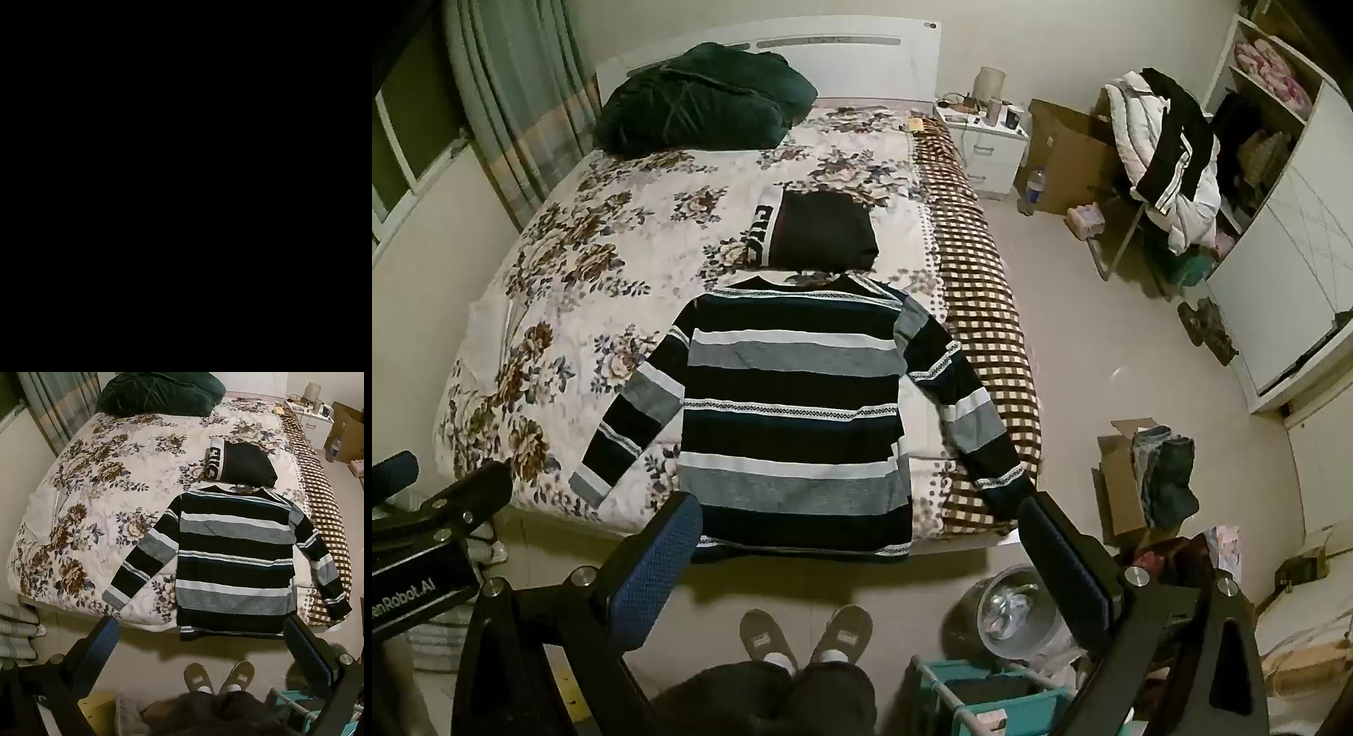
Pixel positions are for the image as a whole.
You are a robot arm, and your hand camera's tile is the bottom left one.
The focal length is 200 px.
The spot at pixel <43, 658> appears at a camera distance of 103.4 cm.
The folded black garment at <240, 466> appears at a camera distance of 75.1 cm.
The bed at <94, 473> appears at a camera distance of 95.2 cm.
